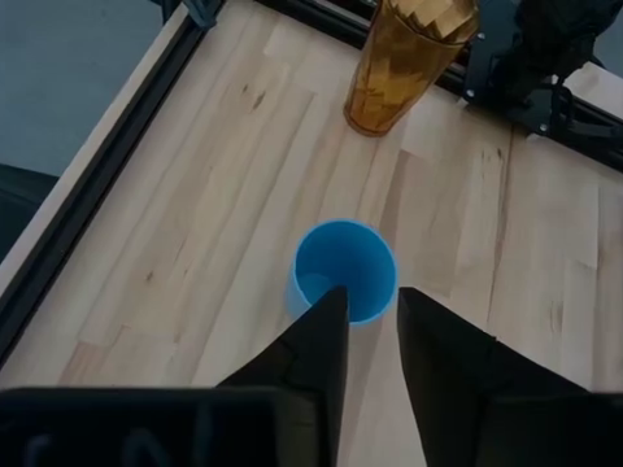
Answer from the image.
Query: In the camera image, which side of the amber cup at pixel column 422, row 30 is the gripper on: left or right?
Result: left
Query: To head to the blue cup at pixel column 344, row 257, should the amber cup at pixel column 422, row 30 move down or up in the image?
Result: down
